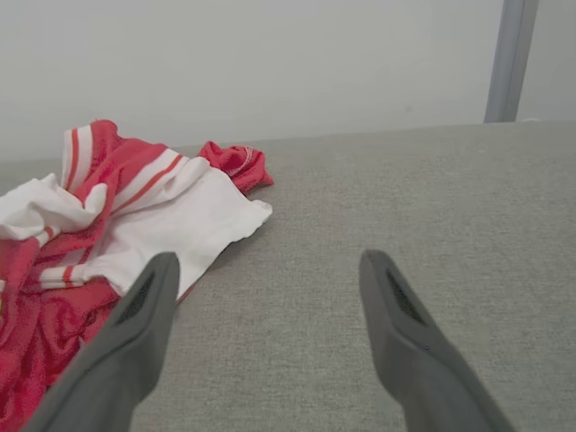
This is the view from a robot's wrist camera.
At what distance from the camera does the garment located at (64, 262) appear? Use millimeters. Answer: 233 millimeters
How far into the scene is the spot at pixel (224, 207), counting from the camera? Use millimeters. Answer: 292 millimeters
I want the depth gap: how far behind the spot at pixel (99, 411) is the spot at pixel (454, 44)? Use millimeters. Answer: 493 millimeters
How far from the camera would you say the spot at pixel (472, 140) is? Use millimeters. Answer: 405 millimeters
